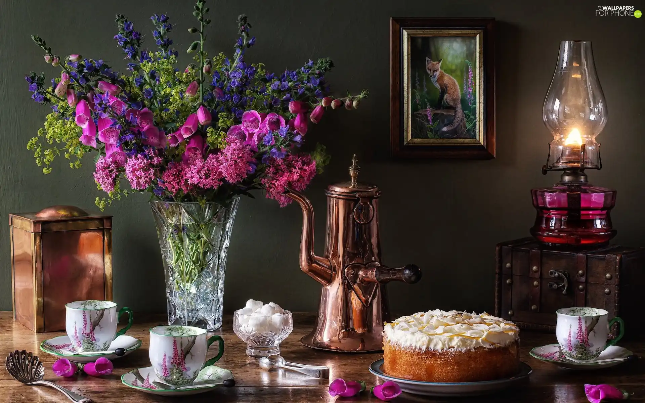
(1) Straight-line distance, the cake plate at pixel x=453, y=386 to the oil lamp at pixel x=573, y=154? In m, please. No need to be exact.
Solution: Looks like 0.57 meters.
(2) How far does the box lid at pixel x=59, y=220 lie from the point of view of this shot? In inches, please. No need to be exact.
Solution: It's 67 inches away.
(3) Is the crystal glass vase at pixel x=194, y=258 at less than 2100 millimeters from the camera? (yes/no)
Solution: Yes.
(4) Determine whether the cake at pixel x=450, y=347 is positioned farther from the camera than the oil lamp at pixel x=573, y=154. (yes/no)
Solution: No.
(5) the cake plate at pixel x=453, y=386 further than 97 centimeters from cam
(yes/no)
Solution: Yes.
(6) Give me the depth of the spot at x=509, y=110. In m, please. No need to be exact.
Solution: About 1.87 meters.
